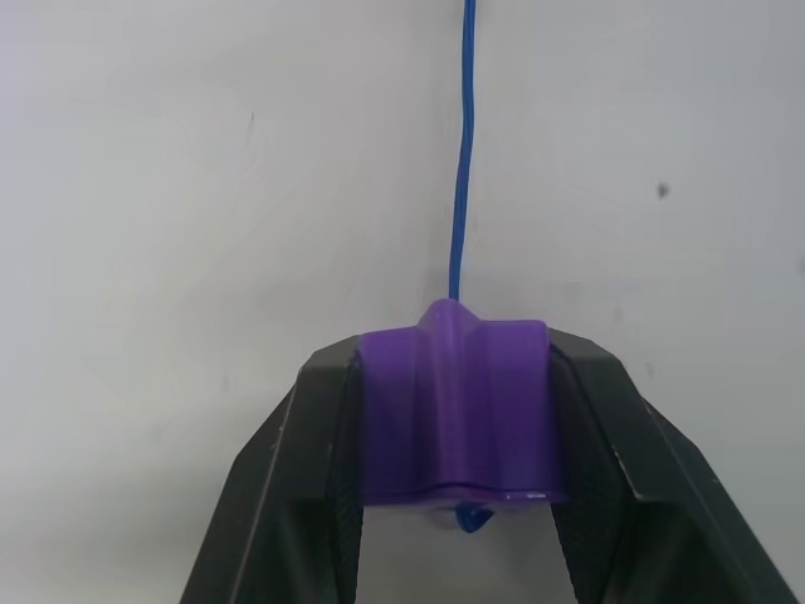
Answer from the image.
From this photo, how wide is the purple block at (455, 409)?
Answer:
2.9 centimetres
